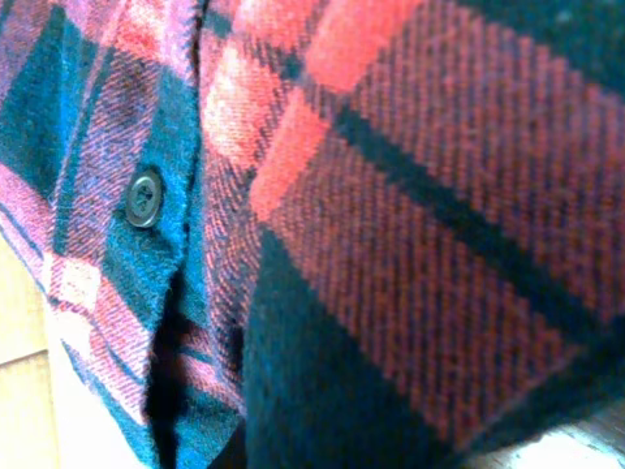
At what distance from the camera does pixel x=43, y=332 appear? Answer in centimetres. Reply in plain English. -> Pixel x=43, y=332 sits about 40.1 cm away.
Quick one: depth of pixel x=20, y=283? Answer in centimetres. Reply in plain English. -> That's 37.0 cm.
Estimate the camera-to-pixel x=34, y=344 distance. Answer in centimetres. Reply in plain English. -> It's about 39.8 cm away.
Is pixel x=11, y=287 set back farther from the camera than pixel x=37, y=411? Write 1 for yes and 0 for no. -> 0
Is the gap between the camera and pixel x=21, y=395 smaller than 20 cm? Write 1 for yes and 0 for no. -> 0
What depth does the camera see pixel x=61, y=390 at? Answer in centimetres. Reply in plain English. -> About 39.0 cm.
